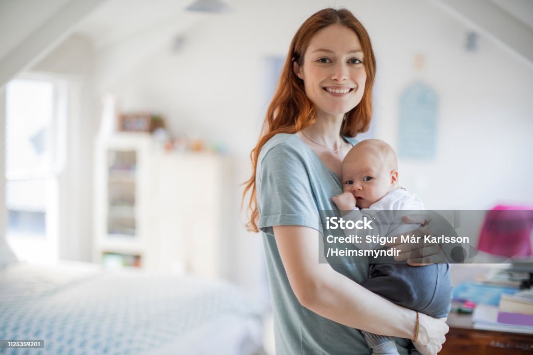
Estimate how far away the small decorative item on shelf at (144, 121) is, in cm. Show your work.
Endpoints: (118, 121), (165, 123)
Real size: about 37.7 cm
Size in the image = sqrt((165 - 118)^2 + (123 - 121)^2) = 47 px
Focal length: about 500 px
Distance = focal length * real size / size in the image = 500 * 37.7 / 47 = 401.1 cm
